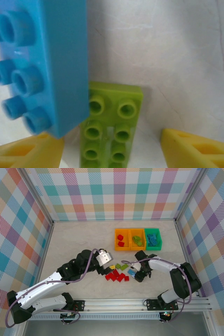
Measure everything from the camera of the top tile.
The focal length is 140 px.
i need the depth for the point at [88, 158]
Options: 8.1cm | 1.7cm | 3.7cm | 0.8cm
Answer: 8.1cm
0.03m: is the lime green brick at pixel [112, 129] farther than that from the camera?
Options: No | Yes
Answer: Yes
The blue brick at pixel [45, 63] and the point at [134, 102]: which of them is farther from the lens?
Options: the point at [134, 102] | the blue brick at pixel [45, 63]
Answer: the point at [134, 102]
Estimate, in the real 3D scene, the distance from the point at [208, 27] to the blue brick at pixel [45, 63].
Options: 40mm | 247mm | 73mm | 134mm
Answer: 73mm
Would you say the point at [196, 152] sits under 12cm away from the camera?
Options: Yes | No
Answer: Yes
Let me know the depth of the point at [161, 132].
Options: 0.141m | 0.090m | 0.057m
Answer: 0.090m
